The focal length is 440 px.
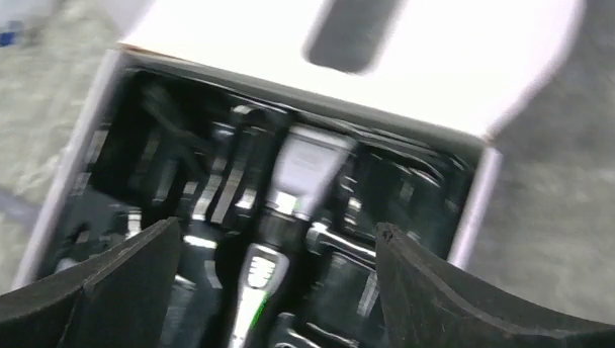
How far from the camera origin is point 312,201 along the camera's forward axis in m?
0.256

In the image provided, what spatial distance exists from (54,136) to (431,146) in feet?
1.151

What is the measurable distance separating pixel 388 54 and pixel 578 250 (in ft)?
0.503

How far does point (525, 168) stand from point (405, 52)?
0.102m

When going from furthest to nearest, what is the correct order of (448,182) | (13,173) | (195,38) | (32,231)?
(13,173), (32,231), (195,38), (448,182)

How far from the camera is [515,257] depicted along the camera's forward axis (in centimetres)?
25.9

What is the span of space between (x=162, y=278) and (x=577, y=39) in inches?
10.87

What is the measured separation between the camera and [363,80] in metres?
0.250

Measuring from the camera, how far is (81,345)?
0.080 metres

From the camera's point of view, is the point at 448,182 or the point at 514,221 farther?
the point at 514,221

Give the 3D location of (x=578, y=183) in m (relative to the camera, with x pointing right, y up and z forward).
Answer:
(0.156, -0.006, 0.256)

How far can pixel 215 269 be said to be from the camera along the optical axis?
26.7 cm

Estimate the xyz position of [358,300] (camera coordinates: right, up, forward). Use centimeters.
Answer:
(2.7, -6.8, 23.6)

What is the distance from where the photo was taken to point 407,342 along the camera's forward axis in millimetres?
108

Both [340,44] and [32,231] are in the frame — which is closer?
[340,44]

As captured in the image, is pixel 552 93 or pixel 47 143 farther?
pixel 47 143

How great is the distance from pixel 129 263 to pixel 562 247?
0.240 metres

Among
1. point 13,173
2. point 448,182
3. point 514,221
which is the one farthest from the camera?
point 13,173

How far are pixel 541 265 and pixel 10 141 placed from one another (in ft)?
1.550

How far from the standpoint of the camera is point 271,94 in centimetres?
27.5

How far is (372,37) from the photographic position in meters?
0.262

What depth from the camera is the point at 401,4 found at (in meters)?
0.265

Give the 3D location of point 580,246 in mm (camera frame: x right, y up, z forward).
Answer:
(153, -41, 250)
